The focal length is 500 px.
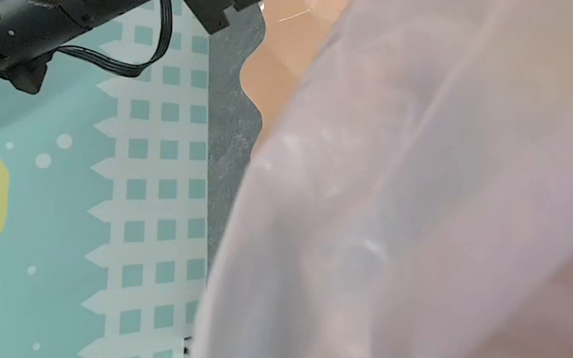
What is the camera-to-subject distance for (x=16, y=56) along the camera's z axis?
10.38 inches

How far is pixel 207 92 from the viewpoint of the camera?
0.896 meters

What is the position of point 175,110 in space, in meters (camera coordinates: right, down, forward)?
(-0.185, -0.114, 0.865)

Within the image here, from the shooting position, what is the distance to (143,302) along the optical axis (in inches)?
32.46

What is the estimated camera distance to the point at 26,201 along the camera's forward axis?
75.6cm

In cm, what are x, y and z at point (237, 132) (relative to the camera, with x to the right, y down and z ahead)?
(-6.5, -6.5, 71.0)

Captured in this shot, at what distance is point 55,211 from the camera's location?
0.774 metres

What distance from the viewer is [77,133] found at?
31.14 inches

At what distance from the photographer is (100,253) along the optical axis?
799 millimetres

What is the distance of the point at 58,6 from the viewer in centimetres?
24.6

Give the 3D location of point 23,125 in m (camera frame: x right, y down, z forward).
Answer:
(-0.374, -0.079, 0.758)

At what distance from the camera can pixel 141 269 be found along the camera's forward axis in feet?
2.708

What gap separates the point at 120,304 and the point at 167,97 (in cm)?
30.4
